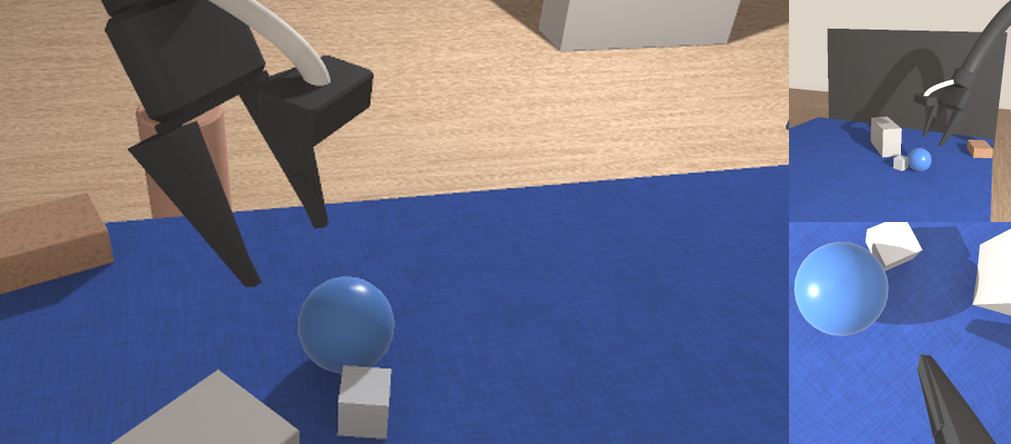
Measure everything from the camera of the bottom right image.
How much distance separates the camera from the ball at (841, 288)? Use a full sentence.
The estimated depth of the ball at (841, 288) from the camera is 11.9 cm.

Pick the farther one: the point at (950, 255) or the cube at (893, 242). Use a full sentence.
Comparing the point at (950, 255) with the cube at (893, 242), the object at greater depth is the point at (950, 255).

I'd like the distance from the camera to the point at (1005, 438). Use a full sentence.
The point at (1005, 438) lies at roughly 23.6 cm from the camera.

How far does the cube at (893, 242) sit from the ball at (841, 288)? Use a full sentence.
The ball at (841, 288) and the cube at (893, 242) are 6.3 cm apart.

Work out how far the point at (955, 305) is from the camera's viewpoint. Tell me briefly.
The scene depth at the point at (955, 305) is 20.4 cm.

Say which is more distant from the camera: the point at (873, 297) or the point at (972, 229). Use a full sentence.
Between the point at (873, 297) and the point at (972, 229), the greater distance from the camera belongs to the point at (972, 229).

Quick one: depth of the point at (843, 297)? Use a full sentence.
The distance from the camera to the point at (843, 297) comes out to 12.1 cm.

